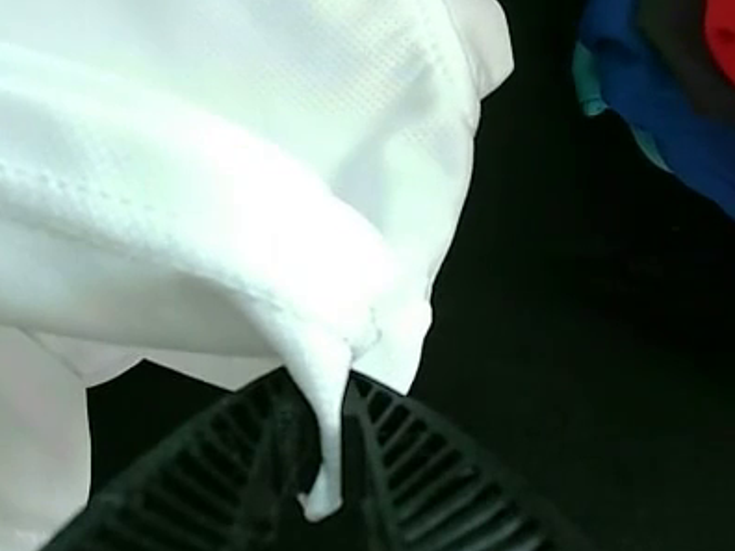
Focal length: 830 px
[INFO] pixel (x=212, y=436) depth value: 11.3 centimetres
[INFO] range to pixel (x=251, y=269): 13.6 centimetres
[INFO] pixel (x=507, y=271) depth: 23.2 centimetres
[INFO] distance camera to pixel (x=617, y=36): 19.5 centimetres
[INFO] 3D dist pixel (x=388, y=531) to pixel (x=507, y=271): 14.3 centimetres
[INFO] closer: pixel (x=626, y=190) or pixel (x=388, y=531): pixel (x=388, y=531)
